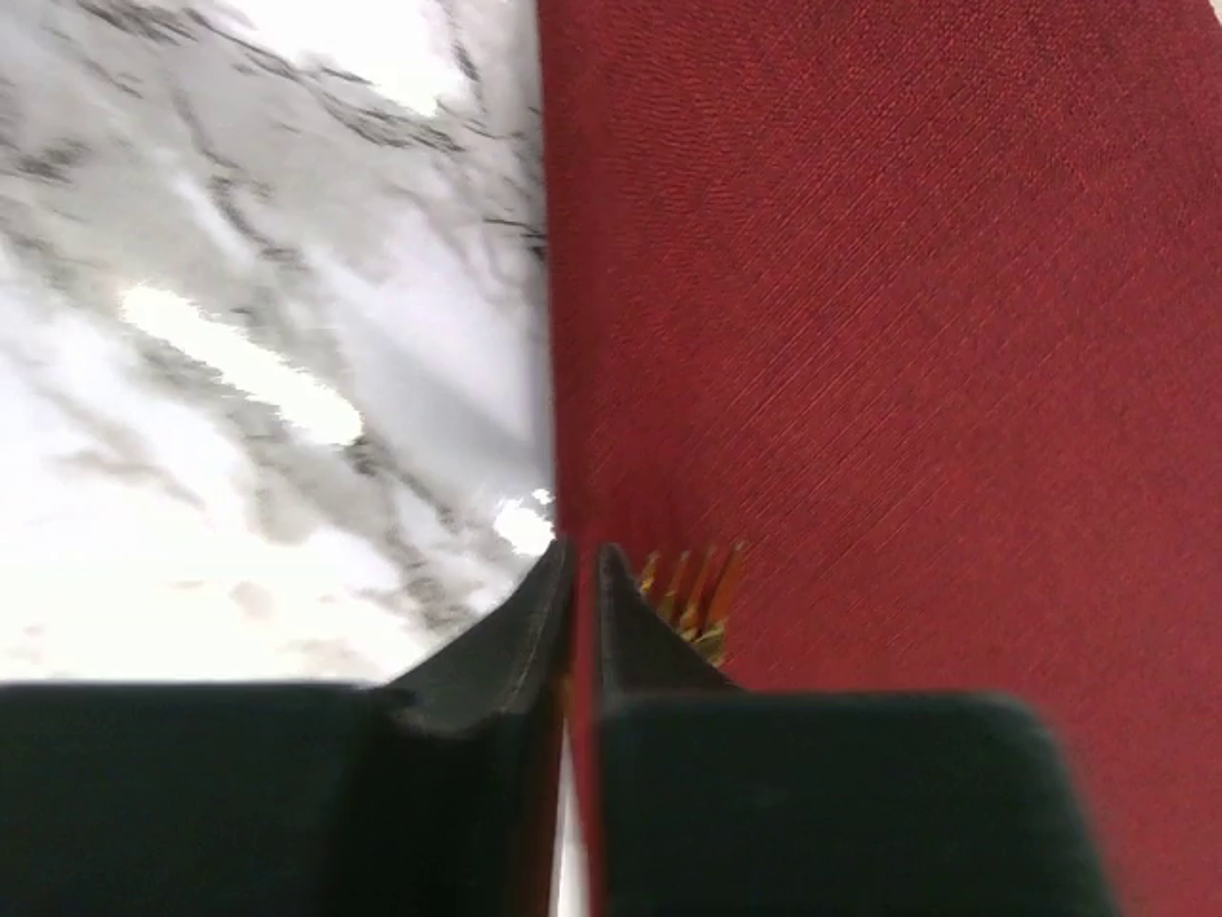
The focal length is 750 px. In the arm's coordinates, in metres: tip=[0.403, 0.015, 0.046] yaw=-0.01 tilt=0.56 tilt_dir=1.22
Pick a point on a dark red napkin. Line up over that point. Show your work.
Dark red napkin: at (888, 253)
Where the gripper would land: (565, 510)
Gap right in the picture ≈ 0.071 m
Gap up in the picture ≈ 0.057 m
Picture right, in the arm's axes = (cos(yaw), sin(yaw)) = (cos(-0.01), sin(-0.01)) = (1.000, -0.010)
Picture up, in the arm's axes = (-sin(yaw), cos(yaw)) = (0.010, 1.000)
Move = gap right × picture right + gap up × picture up = 0.071 × (1.000, -0.010) + 0.057 × (0.010, 1.000) = (0.072, 0.056) m
New position = tip + move = (0.403, 0.015) + (0.072, 0.056) = (0.475, 0.071) m
Distance to move = √(0.072² + 0.056²) = 0.091 m
Lined up already (within 0.02 m)? 0.091 ≥ 0.02, so no
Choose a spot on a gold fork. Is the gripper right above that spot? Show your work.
Gold fork: at (701, 600)
Where the gripper would land: (565, 510)
Gap right in the picture ≈ 0.033 m
Gap up in the picture ≈ -0.028 m
Picture right, in the arm's axes = (cos(yaw), sin(yaw)) = (cos(-0.01), sin(-0.01)) = (1.000, -0.010)
Picture up, in the arm's axes = (-sin(yaw), cos(yaw)) = (0.010, 1.000)
Move = gap right × picture right + gap up × picture up = 0.033 × (1.000, -0.010) + (-0.028) × (0.010, 1.000) = (0.033, -0.028) m
New position = tip + move = (0.403, 0.015) + (0.033, -0.028) = (0.436, -0.013) m
Distance to move = √(0.033² + (-0.028)²) = 0.043 m
Lined up (within 0.02 m)? 0.043 ≥ 0.02, so no
